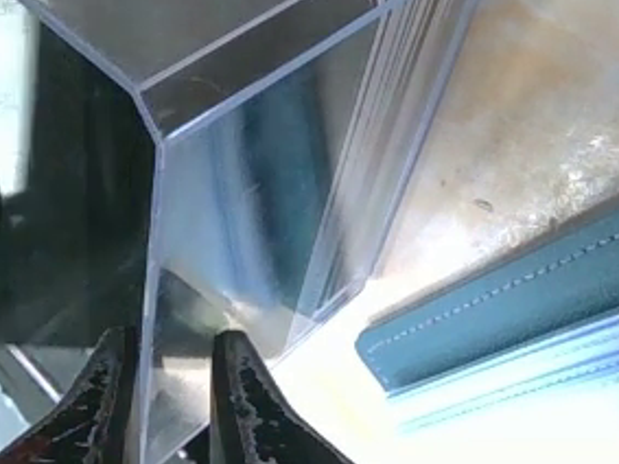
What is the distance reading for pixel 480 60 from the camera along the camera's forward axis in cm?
14.5

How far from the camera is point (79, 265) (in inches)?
5.57

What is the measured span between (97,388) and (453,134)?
0.246 ft

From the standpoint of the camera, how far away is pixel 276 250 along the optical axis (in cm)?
14.2

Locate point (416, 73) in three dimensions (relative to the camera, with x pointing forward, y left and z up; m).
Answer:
(0.139, -0.015, 0.023)

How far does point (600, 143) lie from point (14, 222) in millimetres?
86

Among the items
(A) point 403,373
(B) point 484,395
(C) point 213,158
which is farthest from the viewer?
(A) point 403,373

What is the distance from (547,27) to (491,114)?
0.019m

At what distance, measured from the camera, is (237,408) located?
0.108 meters

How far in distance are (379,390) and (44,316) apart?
9.0cm

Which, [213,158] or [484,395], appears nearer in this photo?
[213,158]

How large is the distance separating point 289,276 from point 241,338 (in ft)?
0.064

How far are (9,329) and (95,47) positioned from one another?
0.204 ft

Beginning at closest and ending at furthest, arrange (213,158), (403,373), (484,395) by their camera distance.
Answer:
(213,158), (484,395), (403,373)

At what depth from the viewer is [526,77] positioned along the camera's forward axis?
0.141 m

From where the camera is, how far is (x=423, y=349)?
0.617 ft

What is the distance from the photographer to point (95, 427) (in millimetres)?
99

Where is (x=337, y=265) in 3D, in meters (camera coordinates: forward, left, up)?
(0.169, -0.004, -0.006)

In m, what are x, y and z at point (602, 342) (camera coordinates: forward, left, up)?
(0.143, -0.042, -0.016)

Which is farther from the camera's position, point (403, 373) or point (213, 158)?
point (403, 373)

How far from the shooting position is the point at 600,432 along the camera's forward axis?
0.496ft

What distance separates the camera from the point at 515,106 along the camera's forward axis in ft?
0.477
